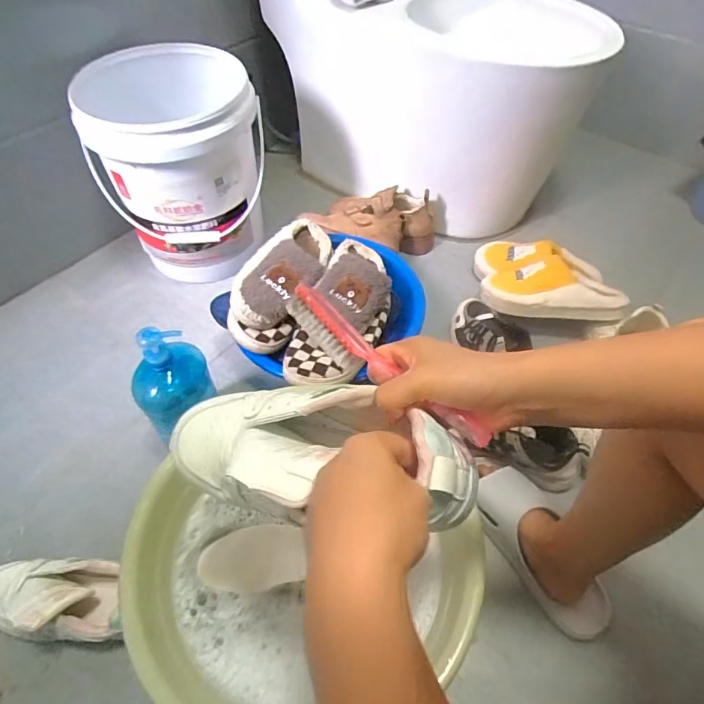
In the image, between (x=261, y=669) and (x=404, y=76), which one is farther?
(x=404, y=76)

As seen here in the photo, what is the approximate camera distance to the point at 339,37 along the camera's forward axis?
969 millimetres

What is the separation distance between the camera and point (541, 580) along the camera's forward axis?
638 mm

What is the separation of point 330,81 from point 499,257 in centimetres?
54.1

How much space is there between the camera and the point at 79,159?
94.4 centimetres

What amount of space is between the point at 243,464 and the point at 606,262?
107.8 centimetres

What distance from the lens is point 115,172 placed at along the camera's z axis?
82.7cm

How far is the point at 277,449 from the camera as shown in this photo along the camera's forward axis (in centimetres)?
33.9

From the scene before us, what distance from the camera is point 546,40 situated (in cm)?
102.5

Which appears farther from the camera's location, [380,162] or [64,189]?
[380,162]

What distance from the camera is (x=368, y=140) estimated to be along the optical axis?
118.1 centimetres

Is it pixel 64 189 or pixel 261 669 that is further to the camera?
pixel 64 189

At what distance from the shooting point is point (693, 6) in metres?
1.271

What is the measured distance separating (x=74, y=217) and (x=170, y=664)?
887 mm

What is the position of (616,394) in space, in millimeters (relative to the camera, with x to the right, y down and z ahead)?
(167, 27, 305)

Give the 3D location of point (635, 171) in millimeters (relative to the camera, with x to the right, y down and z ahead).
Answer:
(689, -438, 1176)

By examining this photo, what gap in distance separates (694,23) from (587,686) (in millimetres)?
1598

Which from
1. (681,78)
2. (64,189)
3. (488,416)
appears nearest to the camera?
(488,416)

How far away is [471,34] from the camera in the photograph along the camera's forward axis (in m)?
1.026

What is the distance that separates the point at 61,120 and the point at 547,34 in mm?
985

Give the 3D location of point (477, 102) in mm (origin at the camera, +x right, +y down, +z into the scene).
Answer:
(226, -450, 872)

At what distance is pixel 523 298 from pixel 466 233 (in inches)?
11.63

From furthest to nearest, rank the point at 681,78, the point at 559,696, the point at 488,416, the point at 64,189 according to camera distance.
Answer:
the point at 681,78
the point at 64,189
the point at 559,696
the point at 488,416
